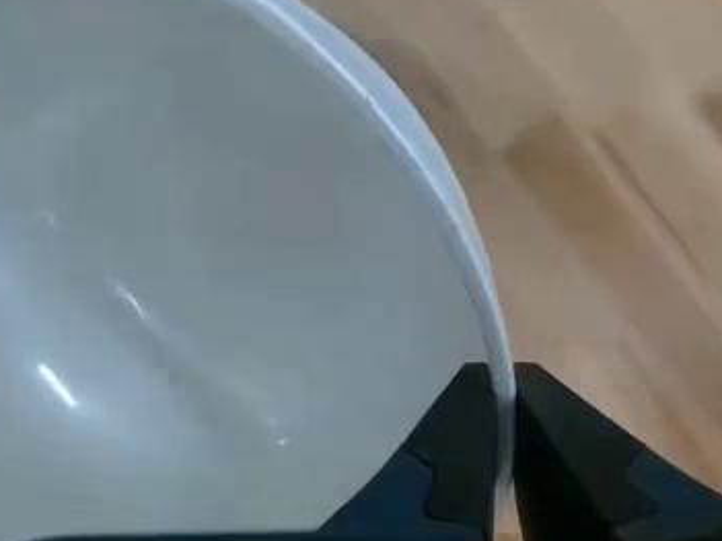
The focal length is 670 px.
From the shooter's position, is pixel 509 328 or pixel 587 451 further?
pixel 509 328

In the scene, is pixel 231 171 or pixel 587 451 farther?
pixel 231 171

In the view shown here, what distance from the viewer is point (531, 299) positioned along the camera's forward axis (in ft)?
1.203

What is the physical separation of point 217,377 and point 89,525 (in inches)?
1.79

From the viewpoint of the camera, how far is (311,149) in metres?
0.129

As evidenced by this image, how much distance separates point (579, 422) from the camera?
0.262ft

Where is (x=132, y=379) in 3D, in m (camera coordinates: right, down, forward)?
(-0.054, 0.026, 0.167)

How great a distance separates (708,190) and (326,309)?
0.260m

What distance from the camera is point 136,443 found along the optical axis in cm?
16.7

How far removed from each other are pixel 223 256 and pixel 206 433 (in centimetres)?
4.3

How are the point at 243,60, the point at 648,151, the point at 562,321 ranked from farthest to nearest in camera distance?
the point at 562,321 > the point at 648,151 > the point at 243,60

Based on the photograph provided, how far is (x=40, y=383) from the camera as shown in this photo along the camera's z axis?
168 mm

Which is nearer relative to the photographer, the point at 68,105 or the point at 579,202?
the point at 68,105

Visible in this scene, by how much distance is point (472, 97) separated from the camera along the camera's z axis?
360mm

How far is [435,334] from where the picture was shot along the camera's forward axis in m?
0.126

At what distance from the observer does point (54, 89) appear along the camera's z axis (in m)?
0.140

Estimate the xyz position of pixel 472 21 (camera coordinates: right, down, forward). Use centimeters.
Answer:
(6.0, -13.2, 35.3)

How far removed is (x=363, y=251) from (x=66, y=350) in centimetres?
8.1

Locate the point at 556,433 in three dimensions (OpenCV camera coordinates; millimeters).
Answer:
(23, 19, 77)

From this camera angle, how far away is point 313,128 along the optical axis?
0.126 m

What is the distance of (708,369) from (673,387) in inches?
0.82

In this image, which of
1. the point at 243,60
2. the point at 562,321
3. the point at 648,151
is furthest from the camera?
the point at 562,321
